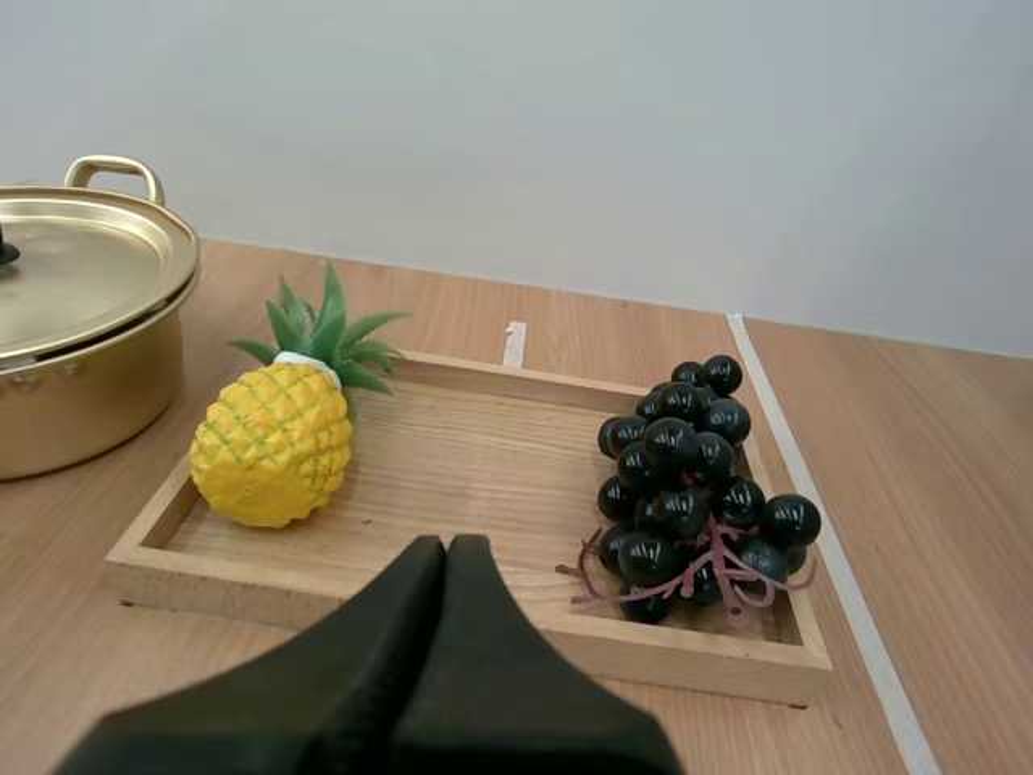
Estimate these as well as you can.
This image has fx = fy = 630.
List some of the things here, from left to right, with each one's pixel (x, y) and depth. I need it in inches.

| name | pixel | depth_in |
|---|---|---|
| gold metal pot | [94, 286] | 10.8 |
| yellow toy pineapple | [273, 448] | 8.9 |
| wooden tray | [512, 457] | 12.4 |
| black grape bunch | [688, 527] | 9.1 |

